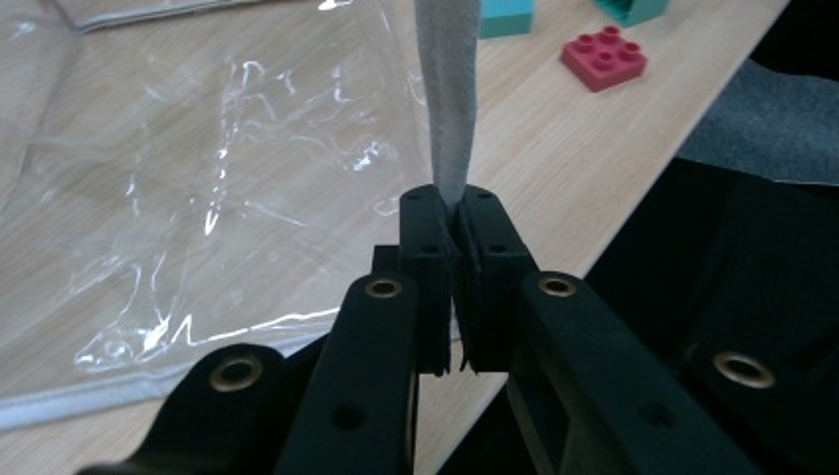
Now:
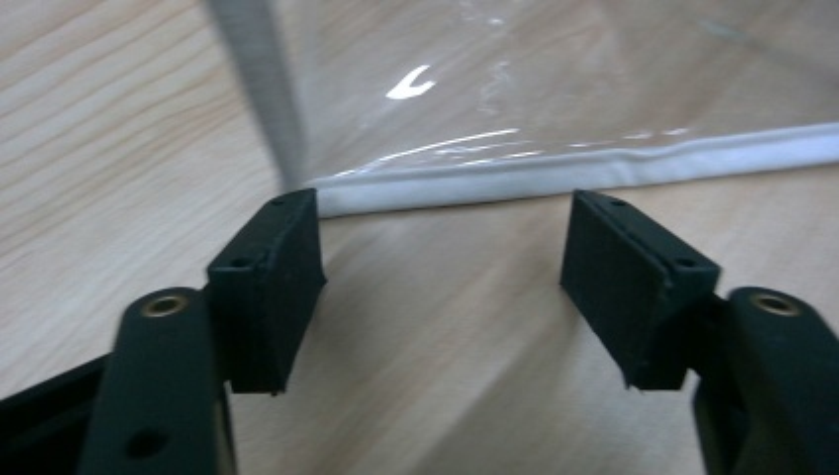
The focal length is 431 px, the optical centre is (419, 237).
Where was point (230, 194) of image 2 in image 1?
out of view
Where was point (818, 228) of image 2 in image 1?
hidden
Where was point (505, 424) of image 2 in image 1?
out of view
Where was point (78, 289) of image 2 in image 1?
out of view
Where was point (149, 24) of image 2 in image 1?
out of view
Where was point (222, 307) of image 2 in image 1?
on the gripper
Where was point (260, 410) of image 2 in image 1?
out of view
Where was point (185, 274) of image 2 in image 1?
out of view
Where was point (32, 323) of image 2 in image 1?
out of view
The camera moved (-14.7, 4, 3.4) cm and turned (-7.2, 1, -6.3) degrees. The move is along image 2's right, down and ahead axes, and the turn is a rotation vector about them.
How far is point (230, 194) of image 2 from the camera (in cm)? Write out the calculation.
Match in image 1: out of view, so can't triangulate
Depth ~ 11.5 cm
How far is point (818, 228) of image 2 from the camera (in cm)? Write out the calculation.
Match in image 1: hidden, so can't triangulate
Depth ~ 11.6 cm
